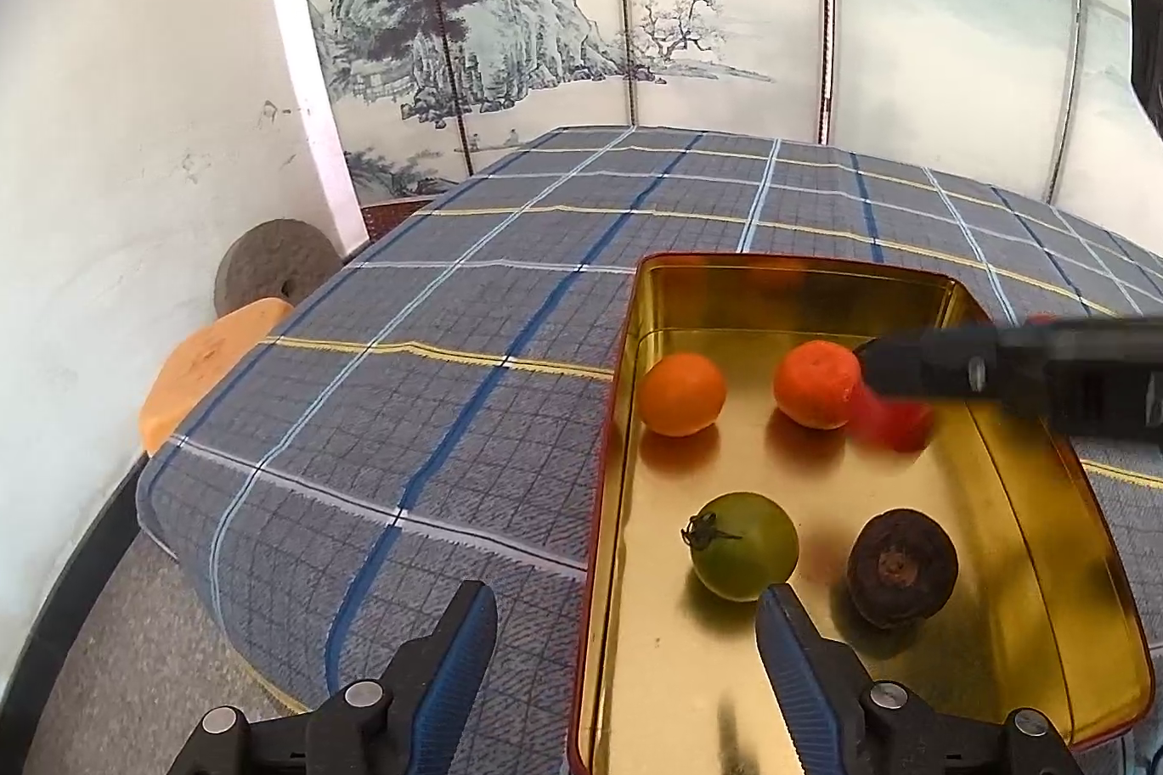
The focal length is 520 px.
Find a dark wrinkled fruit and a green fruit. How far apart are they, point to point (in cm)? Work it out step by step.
Dark wrinkled fruit: pixel (901, 563), depth ≈ 15.1 cm
Green fruit: pixel (741, 540), depth ≈ 15.3 cm
Offset in the image plane ≈ 5.6 cm
Depth offset = 15.3 - 15.1 = 0.2 cm
Total distance = √(offset in the image plane² + depth offset²) = √(5.6² + 0.2²) = 5.6 cm
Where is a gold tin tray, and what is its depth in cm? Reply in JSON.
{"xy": [674, 720], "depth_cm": 14.7}
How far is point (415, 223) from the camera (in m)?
0.44
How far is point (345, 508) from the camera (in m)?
0.21
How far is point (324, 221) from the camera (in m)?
1.44
